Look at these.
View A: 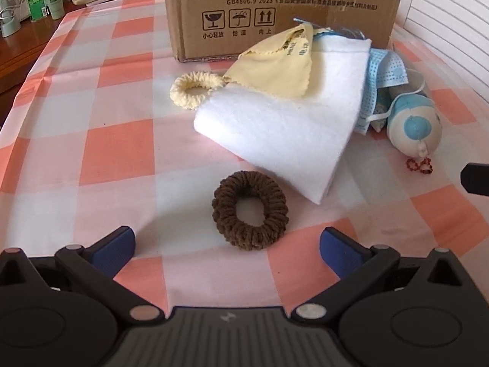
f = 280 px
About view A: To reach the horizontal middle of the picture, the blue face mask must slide left.
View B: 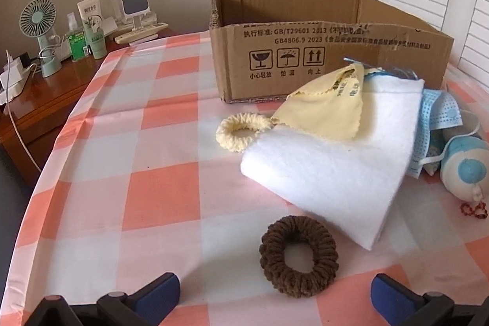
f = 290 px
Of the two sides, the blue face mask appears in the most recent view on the right.
